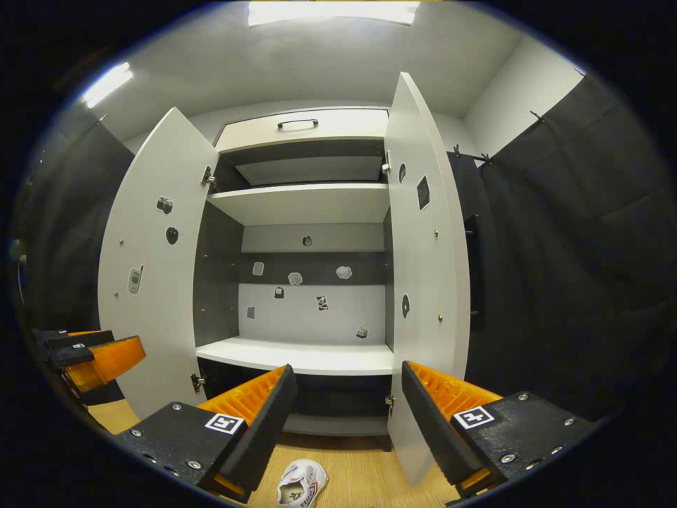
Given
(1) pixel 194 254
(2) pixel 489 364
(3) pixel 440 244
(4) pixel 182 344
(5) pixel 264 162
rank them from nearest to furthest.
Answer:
1. (3) pixel 440 244
2. (4) pixel 182 344
3. (1) pixel 194 254
4. (5) pixel 264 162
5. (2) pixel 489 364

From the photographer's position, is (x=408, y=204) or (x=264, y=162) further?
(x=264, y=162)

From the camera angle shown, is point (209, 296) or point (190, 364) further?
point (209, 296)

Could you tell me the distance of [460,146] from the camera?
1703mm

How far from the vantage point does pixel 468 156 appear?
3.425 feet

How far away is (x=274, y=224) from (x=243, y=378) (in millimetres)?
628

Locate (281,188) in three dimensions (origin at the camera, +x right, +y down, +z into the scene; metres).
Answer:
(-0.143, -0.184, 0.526)

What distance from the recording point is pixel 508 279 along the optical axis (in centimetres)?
78.2

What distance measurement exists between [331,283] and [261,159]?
49.8 cm

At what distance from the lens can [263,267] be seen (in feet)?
2.415

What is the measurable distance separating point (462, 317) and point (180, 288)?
0.521 meters

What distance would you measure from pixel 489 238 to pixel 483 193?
28.6 centimetres

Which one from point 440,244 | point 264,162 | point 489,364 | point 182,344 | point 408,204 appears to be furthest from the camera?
point 489,364

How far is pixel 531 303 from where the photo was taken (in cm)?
63.1

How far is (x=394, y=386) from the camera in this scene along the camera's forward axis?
35.1 cm

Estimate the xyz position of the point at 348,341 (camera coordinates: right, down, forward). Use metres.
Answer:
(0.030, 0.318, 0.669)

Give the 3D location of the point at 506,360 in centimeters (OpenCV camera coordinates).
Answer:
(72.3, 51.4, 66.0)

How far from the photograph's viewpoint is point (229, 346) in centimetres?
52.2

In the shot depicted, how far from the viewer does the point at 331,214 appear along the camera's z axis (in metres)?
0.684

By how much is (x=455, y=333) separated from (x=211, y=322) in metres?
0.605

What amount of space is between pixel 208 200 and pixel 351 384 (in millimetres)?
753

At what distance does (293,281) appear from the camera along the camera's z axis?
0.720 metres
